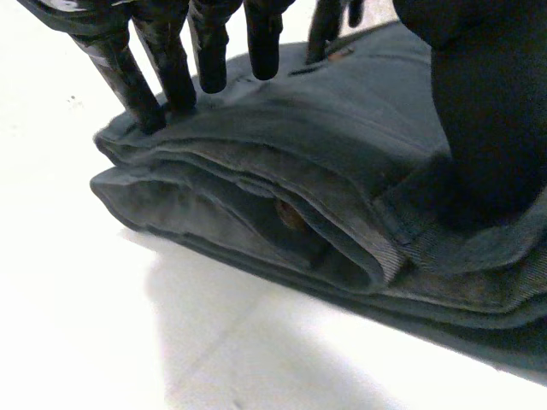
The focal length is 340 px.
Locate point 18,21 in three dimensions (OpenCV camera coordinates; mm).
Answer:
(-368, -268, 479)

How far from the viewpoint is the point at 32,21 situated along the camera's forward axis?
491 mm

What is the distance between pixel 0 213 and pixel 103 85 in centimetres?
33.5

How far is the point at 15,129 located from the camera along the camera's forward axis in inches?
19.28

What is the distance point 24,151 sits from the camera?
1.641 feet

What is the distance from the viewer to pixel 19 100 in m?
0.489

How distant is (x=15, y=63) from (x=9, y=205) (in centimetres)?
27.4

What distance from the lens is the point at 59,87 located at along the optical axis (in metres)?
0.524

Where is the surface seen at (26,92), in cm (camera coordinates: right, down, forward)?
(-36.9, -17.2, 49.4)

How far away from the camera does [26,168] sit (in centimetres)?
50.6

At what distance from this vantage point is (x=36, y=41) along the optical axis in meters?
0.496

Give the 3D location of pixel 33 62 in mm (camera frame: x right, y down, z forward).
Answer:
(-360, -217, 497)

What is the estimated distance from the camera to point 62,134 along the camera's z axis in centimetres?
53.4

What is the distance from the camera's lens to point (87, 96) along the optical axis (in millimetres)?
555
